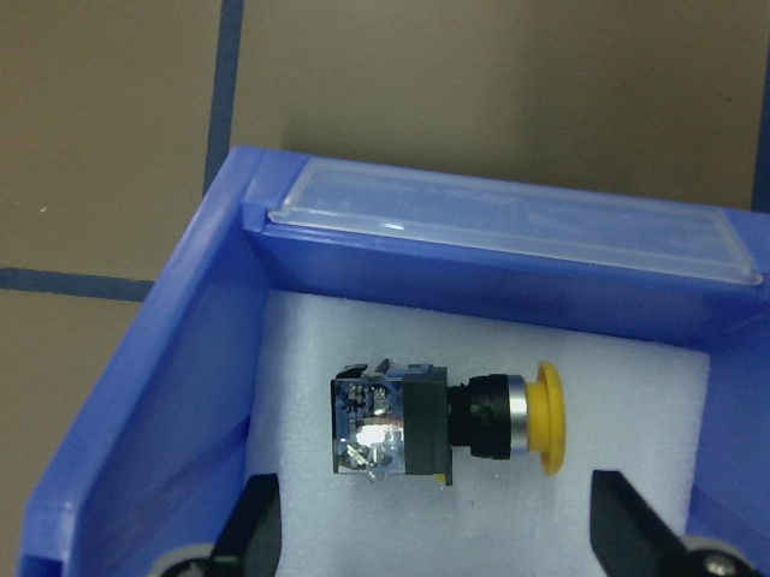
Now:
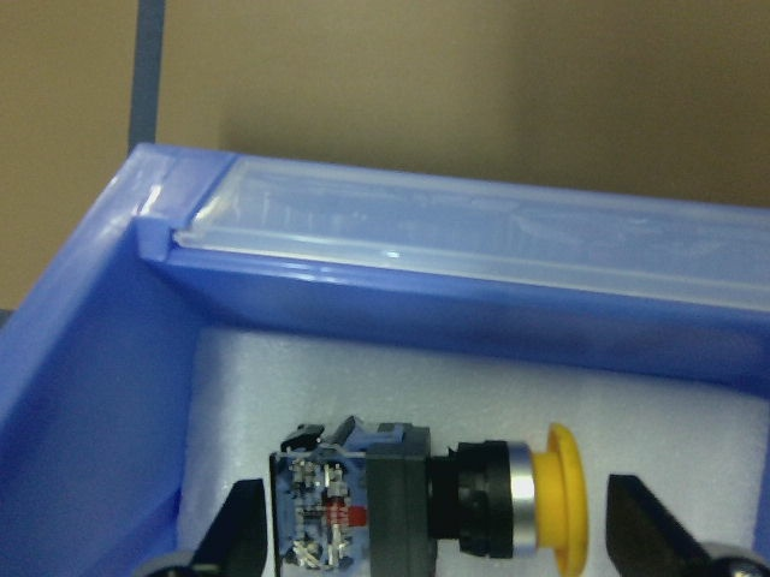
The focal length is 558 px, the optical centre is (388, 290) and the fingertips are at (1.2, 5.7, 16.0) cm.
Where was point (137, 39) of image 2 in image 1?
[217, 61]
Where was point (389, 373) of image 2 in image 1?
[416, 327]
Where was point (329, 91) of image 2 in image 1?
[370, 107]
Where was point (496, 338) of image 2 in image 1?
[500, 299]
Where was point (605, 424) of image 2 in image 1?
[582, 369]
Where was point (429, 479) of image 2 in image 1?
[449, 400]
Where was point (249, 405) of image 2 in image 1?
[307, 350]
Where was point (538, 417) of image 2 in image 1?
[531, 362]
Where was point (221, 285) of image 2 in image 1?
[296, 253]
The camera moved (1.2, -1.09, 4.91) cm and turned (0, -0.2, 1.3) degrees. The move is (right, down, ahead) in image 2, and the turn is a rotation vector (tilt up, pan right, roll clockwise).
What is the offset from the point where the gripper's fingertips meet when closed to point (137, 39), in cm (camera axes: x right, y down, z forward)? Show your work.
In image 1: (217, 61)
Lens distortion: small
With the camera's turn undone = (217, 61) rotated by (0, 0.2, -1.3) degrees = (214, 65)
Shift in x = 214 - 137 = 77 px
Pixels from centre = 214 - 388 = -174 px
Depth = (focal length * move right - pixels from centre * move ahead) / shift = (558 * 1.2 - (-174) * 4.91) / 77 = (669.6 - (-854.34)) / 77 = 1523.94 / 77 = 19.8 cm
Right of the camera = (x - centre x) * depth / focal length = (137 - 388) * 19.8 / 558 = -8.9 cm
Down from the camera = (y - centre y) * depth / focal length = (39 - 290) * 19.8 / 558 = -8.9 cm
Offset = (right, down, depth) - fingertips = (-8.9, -8.9, 19.8) - (1.2, 5.7, 16.0) = (-10.1, -14.6, 3.8) cm
Between the fingers? no
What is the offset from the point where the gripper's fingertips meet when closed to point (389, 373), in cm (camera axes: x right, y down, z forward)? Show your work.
In image 1: (416, 327)
Lens distortion: small
With the camera's turn undone = (416, 327) rotated by (0, 0.2, -1.3) degrees = (419, 326)
Shift in y = 326 - 373 = -47 px
Pixels from centre = 326 - 290 = 36 px
Depth = (focal length * move down - pixels from centre * move ahead) / shift = (558 * (-1.09) - 36 * 4.91) / (-47) = (-608.22 - 176.76) / (-47) = -784.98 / (-47) = 16.7 cm
Right of the camera = (x - centre x) * depth / focal length = (389 - 388) * 16.7 / 558 = 0.0 cm
Down from the camera = (y - centre y) * depth / focal length = (373 - 290) * 16.7 / 558 = 2.5 cm
Offset = (right, down, depth) - fingertips = (0.0, 2.5, 16.7) - (1.2, 5.7, 16.0) = (-1.2, -3.2, 0.7) cm
Between the fingers? no
